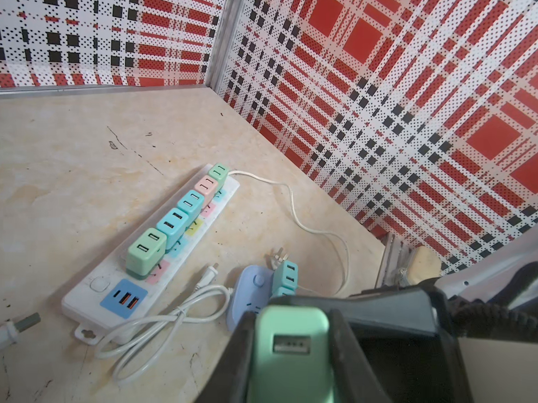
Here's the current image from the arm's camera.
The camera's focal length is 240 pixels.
<question>Suppose the image is mirrored across its vertical midline. Is the white power strip then left or right of centre?
A) left
B) right</question>
<answer>B</answer>
<question>If the aim is to nudge the mint-green USB charger plug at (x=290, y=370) so it ends up further from the blue socket block at (x=127, y=295), should the gripper contact the mint-green USB charger plug on its left or right side from the camera's perspective?
A) right
B) left</question>
<answer>B</answer>
<question>If someone wrongly assumed the mint-green USB charger plug and the blue socket block at (x=127, y=295) were equally far from the camera, would they overestimate or underestimate how big the mint-green USB charger plug is compared with the blue socket block at (x=127, y=295)?
A) overestimate
B) underestimate</question>
<answer>A</answer>
<question>Towing the mint-green USB charger plug and the white power strip away from the lens together, is the mint-green USB charger plug the trailing one?
A) no
B) yes</question>
<answer>B</answer>
<question>Does the white power strip sit sideways between the mint-green USB charger plug and the image's left edge?
A) no
B) yes</question>
<answer>B</answer>
<question>Relative to the blue socket block at (x=127, y=295), is the camera's pointing error a leftward one?
A) no
B) yes</question>
<answer>A</answer>
